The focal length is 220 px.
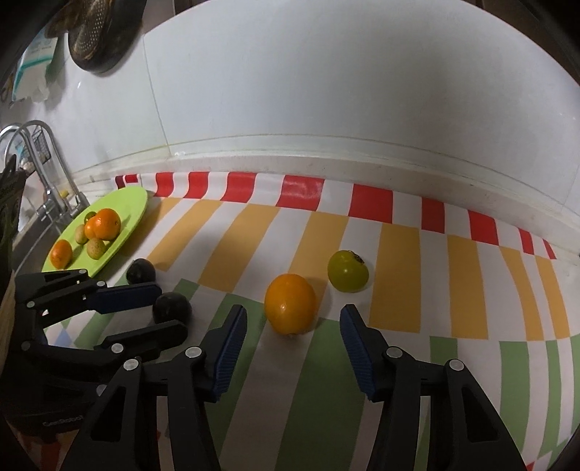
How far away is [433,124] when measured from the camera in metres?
0.16

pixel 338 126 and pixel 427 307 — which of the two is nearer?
pixel 427 307

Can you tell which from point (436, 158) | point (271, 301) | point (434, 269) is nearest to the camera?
point (271, 301)

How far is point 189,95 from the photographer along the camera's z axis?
7.99 inches

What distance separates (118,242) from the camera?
187mm

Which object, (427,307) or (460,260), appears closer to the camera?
(427,307)

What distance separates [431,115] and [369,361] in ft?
0.71

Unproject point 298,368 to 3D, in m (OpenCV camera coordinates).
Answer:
(0.003, 0.071, 0.119)

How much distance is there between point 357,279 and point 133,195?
1.042 ft

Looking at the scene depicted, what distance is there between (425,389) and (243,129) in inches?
10.80

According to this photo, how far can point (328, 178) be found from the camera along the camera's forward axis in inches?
8.92

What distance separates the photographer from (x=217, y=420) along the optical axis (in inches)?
3.78

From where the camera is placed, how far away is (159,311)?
4.96 inches

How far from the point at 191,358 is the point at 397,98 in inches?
9.59

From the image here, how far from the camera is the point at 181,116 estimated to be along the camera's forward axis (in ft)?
0.74

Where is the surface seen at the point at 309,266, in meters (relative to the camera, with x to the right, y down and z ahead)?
(0.013, 0.014, 0.172)

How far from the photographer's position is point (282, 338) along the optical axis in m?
0.13
